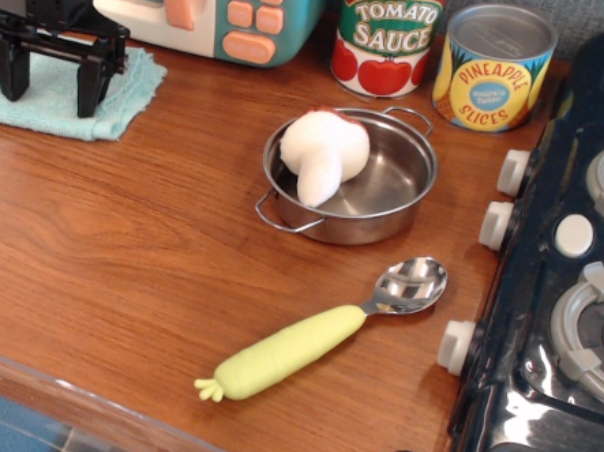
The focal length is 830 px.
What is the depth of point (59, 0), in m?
0.509
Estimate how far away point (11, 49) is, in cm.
54.5
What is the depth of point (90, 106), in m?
0.547
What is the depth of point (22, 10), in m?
0.531
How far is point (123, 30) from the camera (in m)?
0.522
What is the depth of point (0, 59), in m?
0.546
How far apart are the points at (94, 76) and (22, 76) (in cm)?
6.9
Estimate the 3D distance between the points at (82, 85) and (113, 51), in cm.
3.0
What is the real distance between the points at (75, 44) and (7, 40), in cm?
4.4
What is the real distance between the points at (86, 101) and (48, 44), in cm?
4.4
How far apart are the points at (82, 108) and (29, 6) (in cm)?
7.3
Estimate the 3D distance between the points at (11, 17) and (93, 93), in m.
0.076
